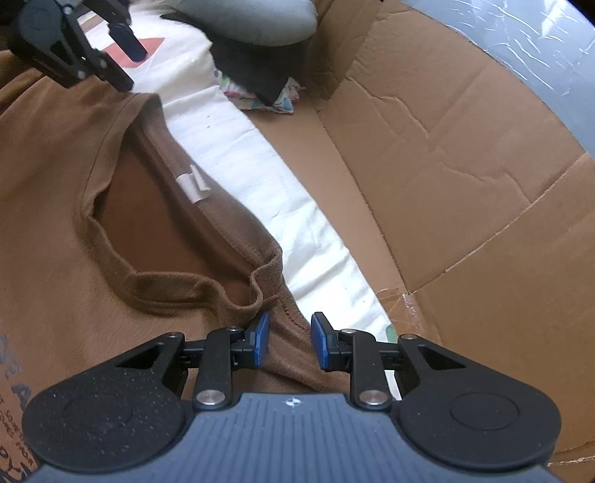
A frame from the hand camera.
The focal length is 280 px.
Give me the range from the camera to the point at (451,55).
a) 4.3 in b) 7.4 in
b
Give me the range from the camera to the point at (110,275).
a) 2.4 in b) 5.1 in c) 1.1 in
b
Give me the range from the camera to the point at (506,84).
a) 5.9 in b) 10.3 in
a
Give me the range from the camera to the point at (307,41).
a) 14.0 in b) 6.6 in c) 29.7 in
a
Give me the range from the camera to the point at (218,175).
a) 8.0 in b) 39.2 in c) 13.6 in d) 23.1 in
a
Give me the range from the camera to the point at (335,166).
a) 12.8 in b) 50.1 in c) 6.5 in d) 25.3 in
a
